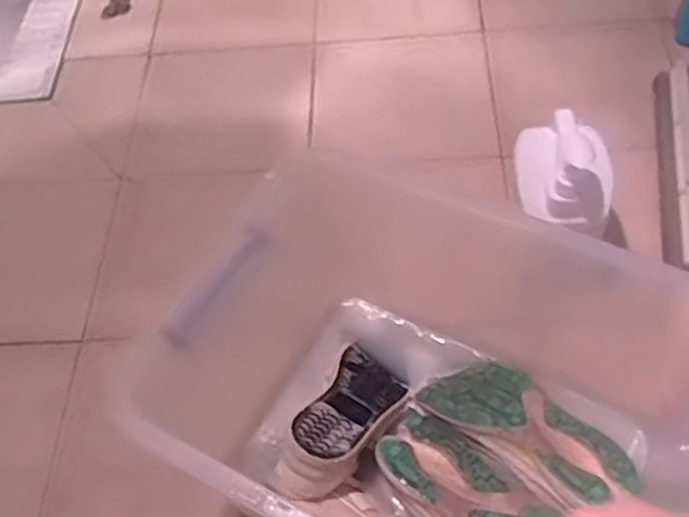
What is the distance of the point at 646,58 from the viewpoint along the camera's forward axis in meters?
1.202

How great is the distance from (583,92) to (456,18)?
26.2cm

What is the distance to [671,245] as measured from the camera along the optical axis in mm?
948

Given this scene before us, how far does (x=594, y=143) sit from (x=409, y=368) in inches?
13.79

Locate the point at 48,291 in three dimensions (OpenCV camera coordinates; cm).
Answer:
(-42.2, 4.9, 104.3)

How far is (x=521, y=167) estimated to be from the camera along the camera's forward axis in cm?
88.2

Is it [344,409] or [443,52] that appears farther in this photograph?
[443,52]

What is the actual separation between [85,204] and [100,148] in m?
0.118

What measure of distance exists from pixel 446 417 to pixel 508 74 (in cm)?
69.0

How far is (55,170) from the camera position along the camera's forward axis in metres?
1.197

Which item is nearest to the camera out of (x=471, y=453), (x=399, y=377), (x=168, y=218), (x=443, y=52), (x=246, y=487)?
(x=246, y=487)

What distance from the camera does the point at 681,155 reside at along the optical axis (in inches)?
38.77

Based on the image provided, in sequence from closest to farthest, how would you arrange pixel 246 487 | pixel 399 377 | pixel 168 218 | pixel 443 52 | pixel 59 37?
pixel 246 487
pixel 399 377
pixel 168 218
pixel 443 52
pixel 59 37

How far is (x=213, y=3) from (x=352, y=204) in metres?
0.714

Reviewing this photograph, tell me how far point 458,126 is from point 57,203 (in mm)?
644

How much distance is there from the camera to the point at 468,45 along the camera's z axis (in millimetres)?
1265

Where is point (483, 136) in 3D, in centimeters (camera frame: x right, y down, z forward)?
(22.2, -19.3, 115.1)

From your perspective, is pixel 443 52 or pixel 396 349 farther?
pixel 443 52

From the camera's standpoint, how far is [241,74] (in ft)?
4.187

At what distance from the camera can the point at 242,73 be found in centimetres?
127.7

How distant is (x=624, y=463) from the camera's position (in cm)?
70.3

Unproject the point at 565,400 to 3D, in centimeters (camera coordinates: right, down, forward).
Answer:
(24.7, 15.9, 77.9)

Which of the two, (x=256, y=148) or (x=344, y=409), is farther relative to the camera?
(x=256, y=148)
